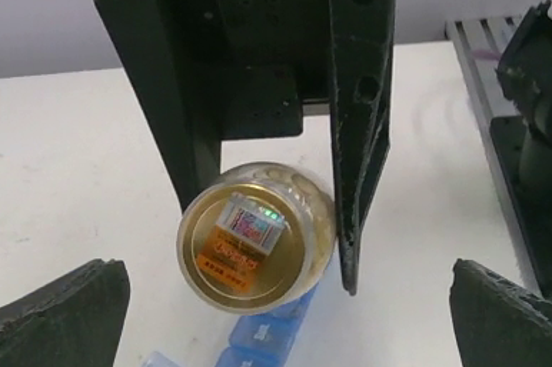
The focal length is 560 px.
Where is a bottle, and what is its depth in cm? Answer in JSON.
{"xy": [258, 233], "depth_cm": 15.7}
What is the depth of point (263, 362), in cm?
35.6
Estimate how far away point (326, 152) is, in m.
0.53
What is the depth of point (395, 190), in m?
0.48
